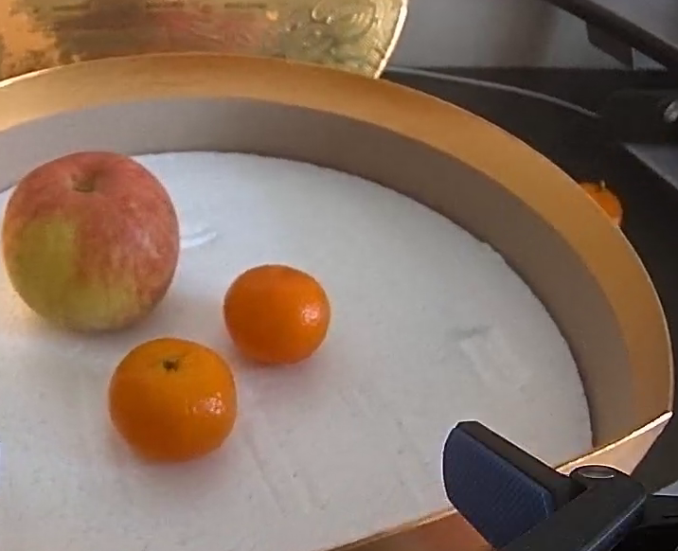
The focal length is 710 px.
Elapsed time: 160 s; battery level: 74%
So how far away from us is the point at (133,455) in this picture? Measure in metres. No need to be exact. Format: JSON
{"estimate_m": 0.26}
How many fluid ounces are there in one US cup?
There are eight US fluid ounces in one US cup.
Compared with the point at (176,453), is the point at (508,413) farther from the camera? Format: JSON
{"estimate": true}
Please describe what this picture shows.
The picture shows an apple and two small orange citrus fruits inside a round gold-rimmed container with a white base, with part of a dark gripper visible at the lower right.
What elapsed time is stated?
160 s
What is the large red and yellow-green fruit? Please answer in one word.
Apple
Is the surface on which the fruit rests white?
Yes, it is.
